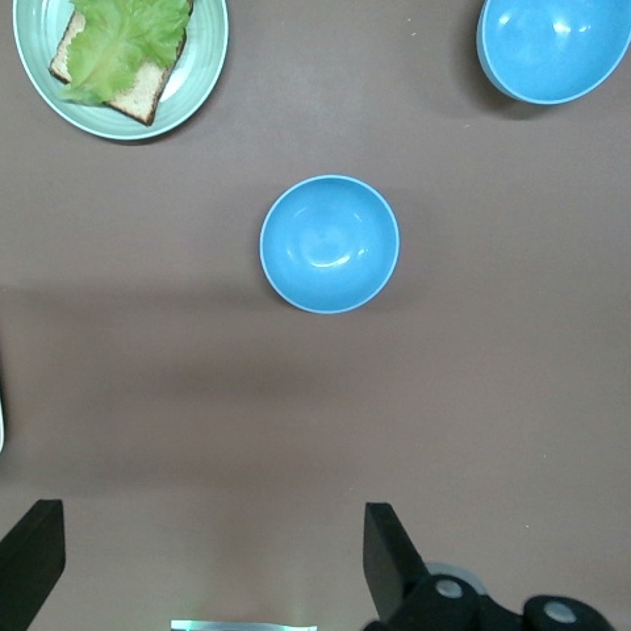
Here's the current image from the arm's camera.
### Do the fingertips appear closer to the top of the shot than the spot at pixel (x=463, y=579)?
yes

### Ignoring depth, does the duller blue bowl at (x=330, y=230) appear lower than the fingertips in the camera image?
no

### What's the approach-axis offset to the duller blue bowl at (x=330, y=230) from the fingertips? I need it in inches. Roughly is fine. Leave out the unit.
15

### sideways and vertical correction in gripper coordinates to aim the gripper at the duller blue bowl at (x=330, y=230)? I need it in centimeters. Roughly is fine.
9 right; 12 up

